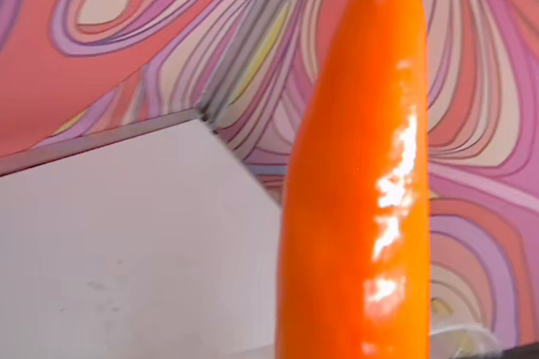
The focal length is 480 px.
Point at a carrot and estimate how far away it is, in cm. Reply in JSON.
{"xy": [356, 211], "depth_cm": 7.1}
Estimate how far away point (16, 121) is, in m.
0.540
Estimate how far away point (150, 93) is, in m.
0.701
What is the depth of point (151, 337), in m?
0.497
